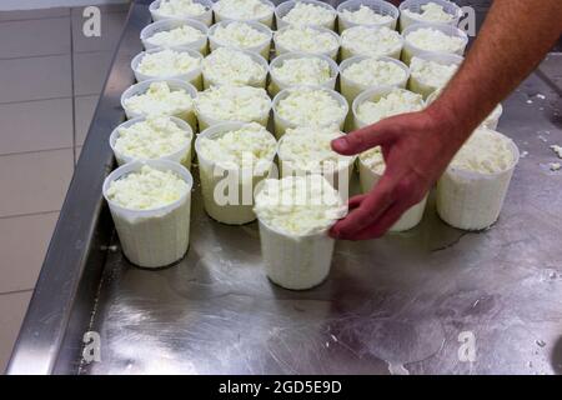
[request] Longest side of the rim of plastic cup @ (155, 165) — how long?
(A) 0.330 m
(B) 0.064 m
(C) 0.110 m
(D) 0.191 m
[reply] (C) 0.110 m
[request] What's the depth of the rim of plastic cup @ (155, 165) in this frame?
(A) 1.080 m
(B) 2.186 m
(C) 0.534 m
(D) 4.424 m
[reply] (A) 1.080 m
